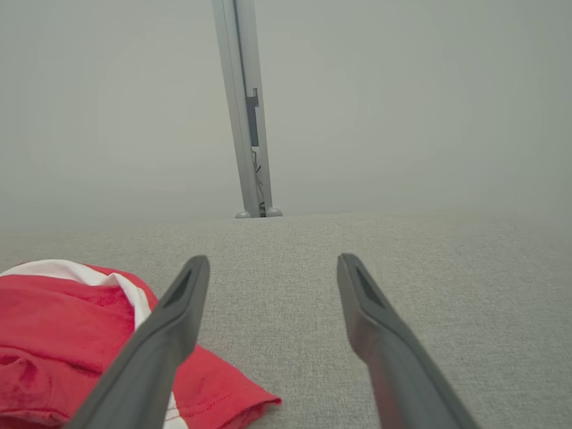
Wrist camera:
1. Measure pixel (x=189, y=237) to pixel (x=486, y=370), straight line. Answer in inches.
13
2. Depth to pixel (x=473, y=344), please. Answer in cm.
23
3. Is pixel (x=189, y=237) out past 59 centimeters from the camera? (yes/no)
No.
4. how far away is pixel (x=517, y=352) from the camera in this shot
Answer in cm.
23
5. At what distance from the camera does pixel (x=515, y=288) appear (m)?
0.29
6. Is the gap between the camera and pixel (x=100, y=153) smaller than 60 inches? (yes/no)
Yes.
